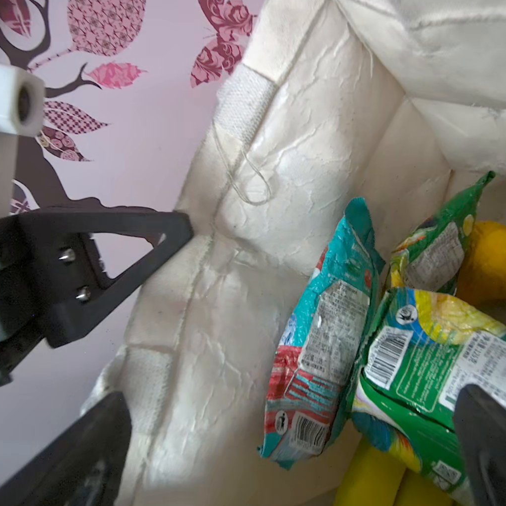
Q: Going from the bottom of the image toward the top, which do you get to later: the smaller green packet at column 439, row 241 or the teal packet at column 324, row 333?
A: the smaller green packet
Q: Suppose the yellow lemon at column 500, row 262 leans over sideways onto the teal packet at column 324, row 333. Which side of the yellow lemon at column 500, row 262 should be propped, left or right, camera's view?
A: left
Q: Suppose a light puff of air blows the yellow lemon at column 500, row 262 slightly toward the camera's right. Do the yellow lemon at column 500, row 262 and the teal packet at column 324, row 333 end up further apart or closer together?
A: further apart
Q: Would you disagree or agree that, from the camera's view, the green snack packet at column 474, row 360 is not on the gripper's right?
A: disagree
